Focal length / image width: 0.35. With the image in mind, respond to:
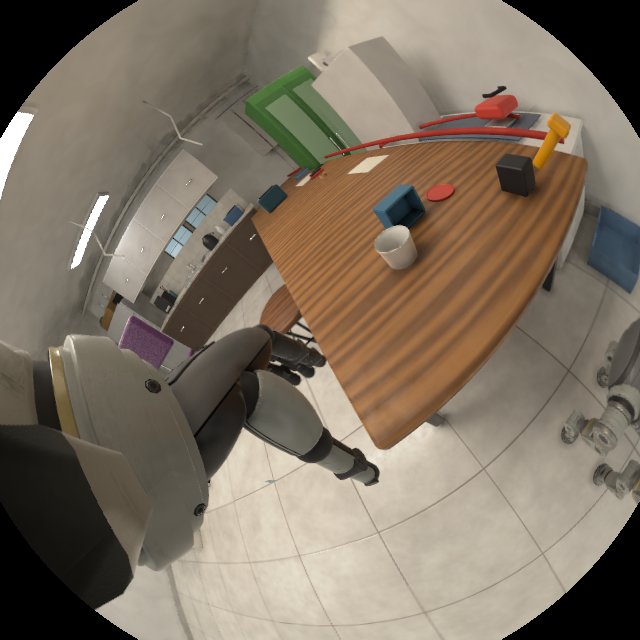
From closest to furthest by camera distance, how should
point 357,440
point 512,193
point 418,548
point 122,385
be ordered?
point 122,385 → point 512,193 → point 418,548 → point 357,440

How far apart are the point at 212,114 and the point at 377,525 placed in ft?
18.286

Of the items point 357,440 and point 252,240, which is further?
point 252,240

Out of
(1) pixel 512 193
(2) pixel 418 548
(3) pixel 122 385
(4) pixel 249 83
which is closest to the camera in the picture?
(3) pixel 122 385

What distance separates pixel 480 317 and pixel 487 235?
0.738 feet

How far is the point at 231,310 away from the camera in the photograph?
3633 millimetres

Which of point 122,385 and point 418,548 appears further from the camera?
point 418,548

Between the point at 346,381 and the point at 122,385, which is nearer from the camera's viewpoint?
the point at 122,385

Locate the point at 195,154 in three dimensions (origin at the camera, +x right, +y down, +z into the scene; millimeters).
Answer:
(-2285, -3037, 2808)

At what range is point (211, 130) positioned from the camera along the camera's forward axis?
265.0 centimetres

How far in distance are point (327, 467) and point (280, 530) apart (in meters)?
1.662

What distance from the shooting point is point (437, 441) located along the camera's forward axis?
0.842m

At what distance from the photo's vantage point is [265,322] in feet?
4.701

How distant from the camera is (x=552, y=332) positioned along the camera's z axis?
2.154 ft

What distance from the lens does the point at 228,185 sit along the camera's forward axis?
3.390 metres

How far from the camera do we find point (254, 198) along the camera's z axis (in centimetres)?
371.0

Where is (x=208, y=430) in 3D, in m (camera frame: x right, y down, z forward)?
(-0.030, 0.029, 0.049)

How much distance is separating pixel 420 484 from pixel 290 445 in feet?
3.661

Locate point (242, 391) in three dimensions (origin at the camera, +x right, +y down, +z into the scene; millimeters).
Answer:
(-26, 24, 69)

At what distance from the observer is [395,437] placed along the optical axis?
0.337 m

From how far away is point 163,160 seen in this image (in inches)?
102.53

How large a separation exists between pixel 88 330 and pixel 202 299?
3340 millimetres

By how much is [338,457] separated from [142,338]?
207.0 centimetres
